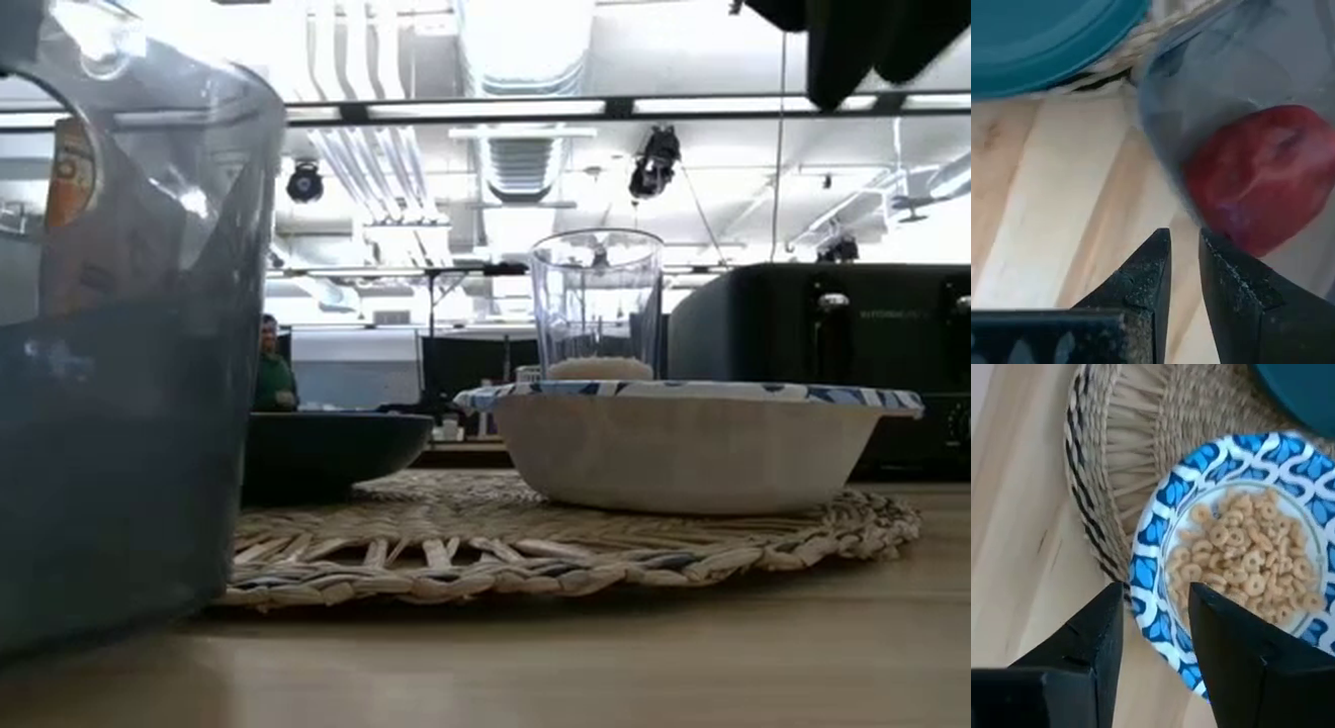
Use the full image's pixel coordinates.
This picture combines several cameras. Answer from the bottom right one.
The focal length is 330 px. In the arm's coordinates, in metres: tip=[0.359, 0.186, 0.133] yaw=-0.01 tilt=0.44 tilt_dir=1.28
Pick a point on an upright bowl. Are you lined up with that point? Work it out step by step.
Upright bowl: at (1260, 561)
Where the gripper would land: (1132, 587)
Offset right in the picture ≈ 0.097 m
Offset up in the picture ≈ 0.016 m
Picture right, in the arm's axes = (cos(yaw), sin(yaw)) = (cos(-0.01), sin(-0.01)) = (1.000, -0.010)
Picture up, in the arm's axes = (-sin(yaw), cos(yaw)) = (0.010, 1.000)
Move = offset right * picture right + offset up * picture up = 0.097 * (1.000, -0.010) + 0.016 * (0.010, 1.000) = (0.097, 0.015) m
New position = tip + move = (0.359, 0.186) + (0.097, 0.015) = (0.456, 0.201) m
Length of the move = sqrt(0.097^2 + 0.015^2) = 0.098 m
Lined up (within 0.02 m)? 0.098 >= 0.02, so no
